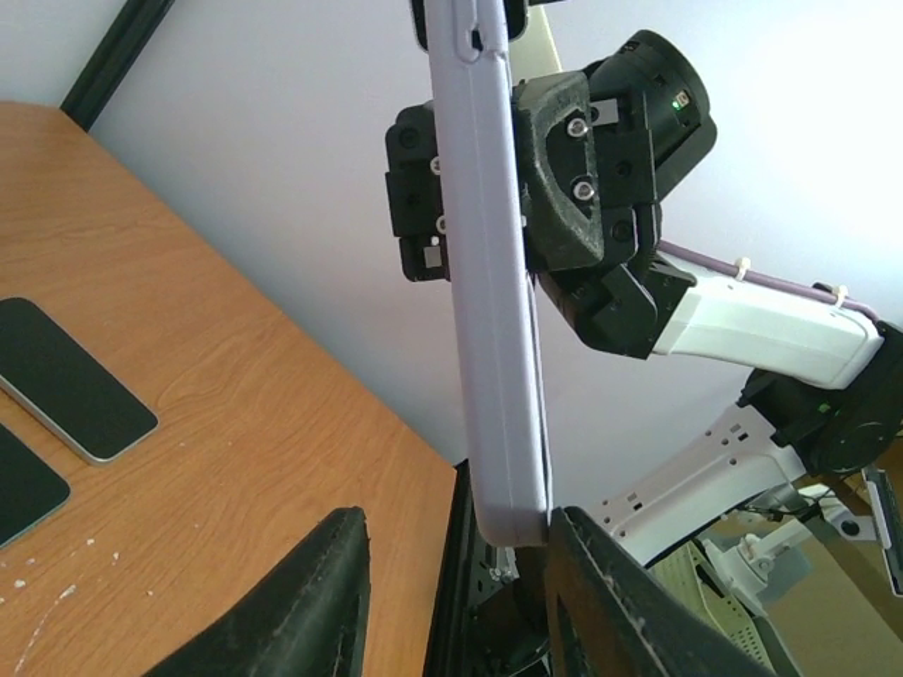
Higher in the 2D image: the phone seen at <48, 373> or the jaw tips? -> the phone seen at <48, 373>
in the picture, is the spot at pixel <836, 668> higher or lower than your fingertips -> lower
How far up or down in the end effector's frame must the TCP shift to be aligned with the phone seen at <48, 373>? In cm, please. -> down 12 cm
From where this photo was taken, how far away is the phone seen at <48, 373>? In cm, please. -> ~40 cm
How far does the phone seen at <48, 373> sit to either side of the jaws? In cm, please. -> left 30 cm
